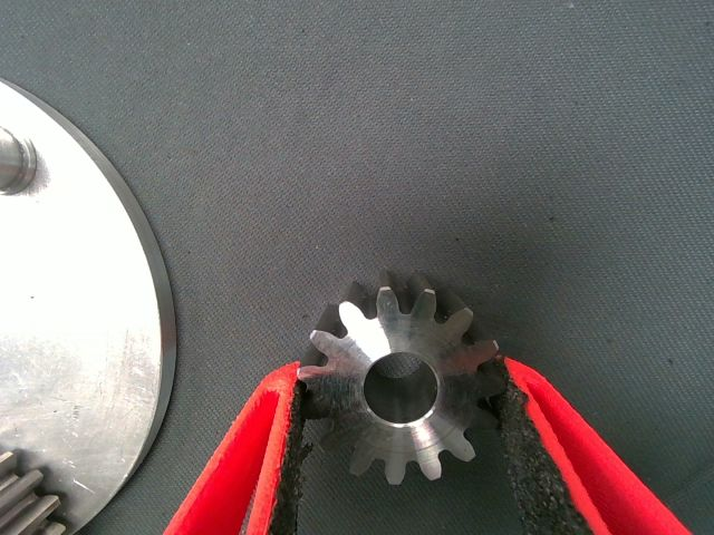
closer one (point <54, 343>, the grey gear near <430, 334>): the grey gear near <430, 334>
